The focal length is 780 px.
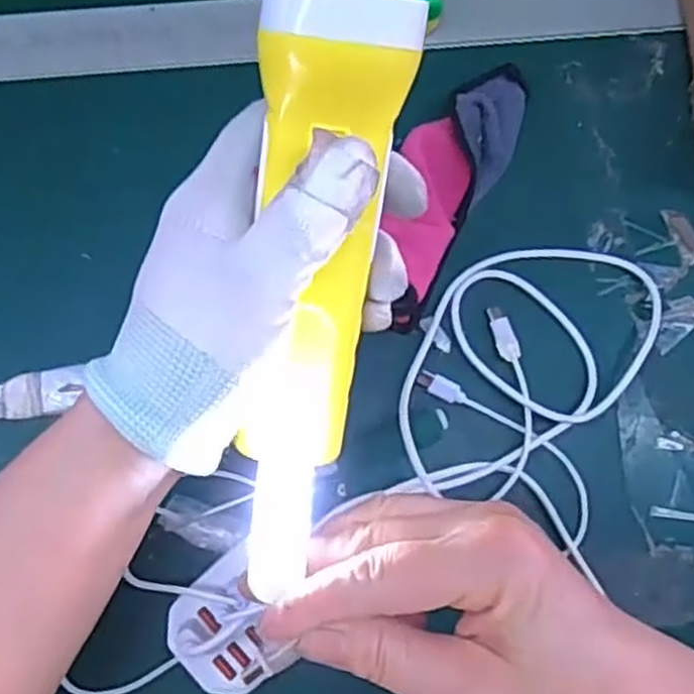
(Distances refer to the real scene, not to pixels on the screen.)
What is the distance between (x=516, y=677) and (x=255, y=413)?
12.1 centimetres

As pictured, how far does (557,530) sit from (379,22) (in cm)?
26.3

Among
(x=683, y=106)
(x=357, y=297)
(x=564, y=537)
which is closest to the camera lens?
(x=357, y=297)

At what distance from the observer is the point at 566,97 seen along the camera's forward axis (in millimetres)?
439

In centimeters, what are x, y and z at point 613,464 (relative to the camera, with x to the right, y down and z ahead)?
(13.5, 5.9, 40.3)

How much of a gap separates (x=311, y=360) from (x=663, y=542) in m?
0.227

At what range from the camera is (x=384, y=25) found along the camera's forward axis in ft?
0.792

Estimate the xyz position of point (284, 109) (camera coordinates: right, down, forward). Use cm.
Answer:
(-2.0, -7.7, 24.8)

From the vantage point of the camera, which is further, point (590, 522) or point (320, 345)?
point (590, 522)

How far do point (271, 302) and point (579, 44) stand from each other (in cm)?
30.5

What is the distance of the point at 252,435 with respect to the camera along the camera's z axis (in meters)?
0.283

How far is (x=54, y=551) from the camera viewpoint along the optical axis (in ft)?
0.821

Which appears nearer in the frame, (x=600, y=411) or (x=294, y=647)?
(x=294, y=647)

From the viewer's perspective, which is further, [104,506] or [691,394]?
[691,394]

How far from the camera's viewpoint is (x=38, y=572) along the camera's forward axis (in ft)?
0.815

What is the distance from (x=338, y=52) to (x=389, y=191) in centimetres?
5.1

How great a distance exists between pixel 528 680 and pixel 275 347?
13.5cm

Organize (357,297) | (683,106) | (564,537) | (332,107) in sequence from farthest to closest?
1. (683,106)
2. (564,537)
3. (357,297)
4. (332,107)

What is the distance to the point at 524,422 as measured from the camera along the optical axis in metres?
0.398

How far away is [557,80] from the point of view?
440 mm

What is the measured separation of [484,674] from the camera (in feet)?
0.813

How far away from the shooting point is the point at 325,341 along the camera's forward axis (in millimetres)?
279

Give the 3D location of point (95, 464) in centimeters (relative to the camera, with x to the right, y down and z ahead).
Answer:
(-8.3, 3.9, 25.3)
